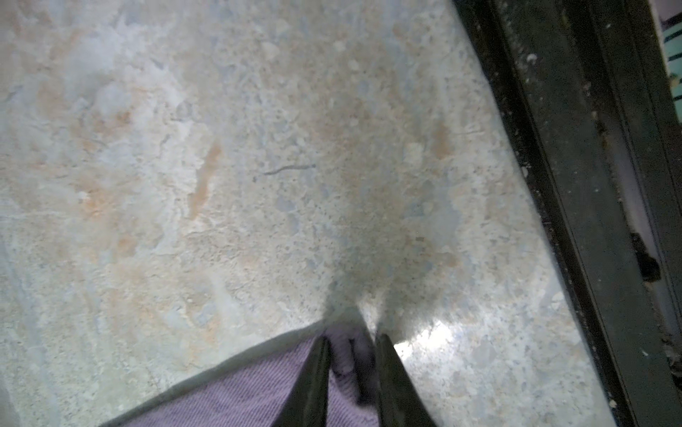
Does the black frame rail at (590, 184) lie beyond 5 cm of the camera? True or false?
True
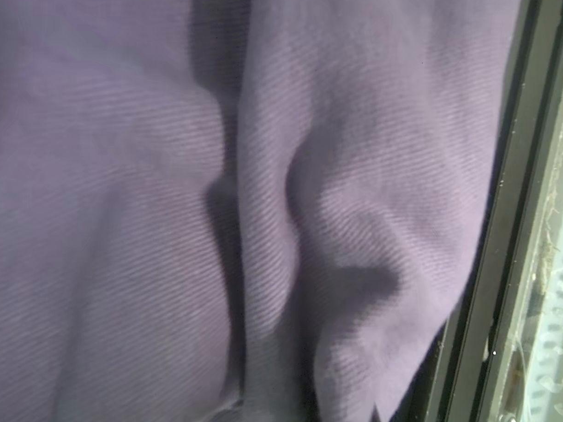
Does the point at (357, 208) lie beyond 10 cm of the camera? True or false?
False
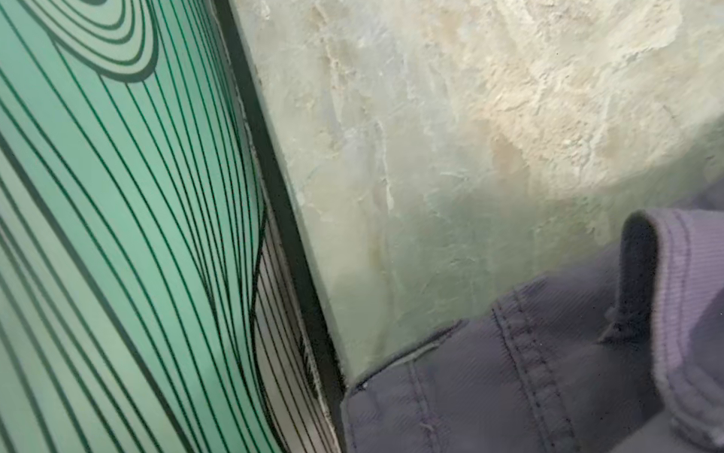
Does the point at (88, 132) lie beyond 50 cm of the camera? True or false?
False
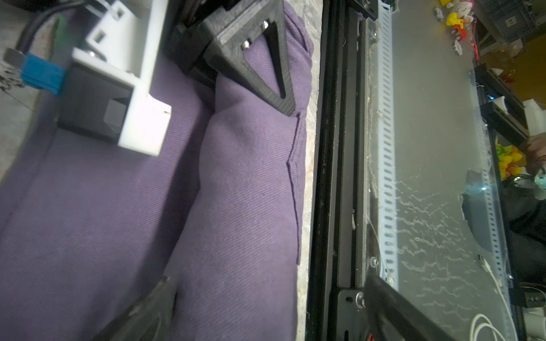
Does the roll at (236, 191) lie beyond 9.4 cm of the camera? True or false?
True
